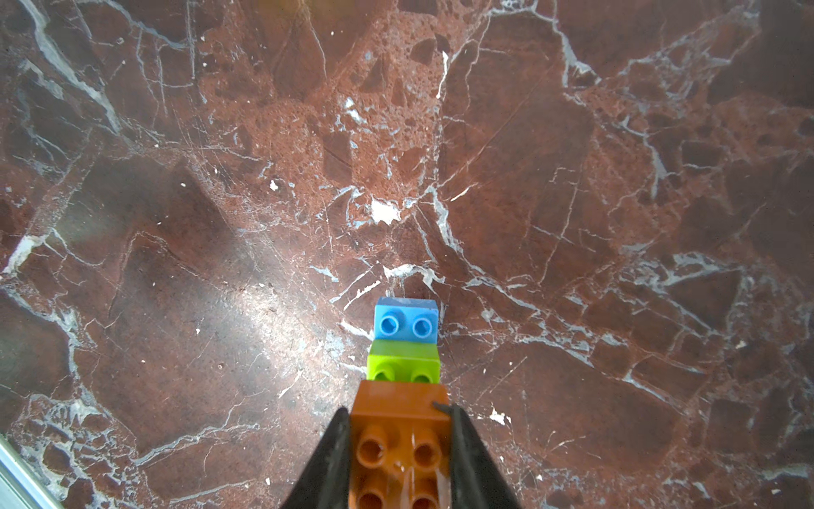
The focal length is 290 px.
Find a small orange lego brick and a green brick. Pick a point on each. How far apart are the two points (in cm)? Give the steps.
Small orange lego brick: at (400, 428), depth ~ 8.5 cm
Green brick: at (400, 361), depth ~ 12.4 cm
Offset across the image ~ 0.5 cm
Depth offset = 12.4 - 8.5 = 3.9 cm
Total distance = sqrt(offset across the image**2 + depth offset**2) = sqrt(0.5**2 + 3.9**2) = 3.9 cm
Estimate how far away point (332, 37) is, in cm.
18.8
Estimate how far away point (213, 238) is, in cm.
20.3
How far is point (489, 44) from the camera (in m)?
0.18
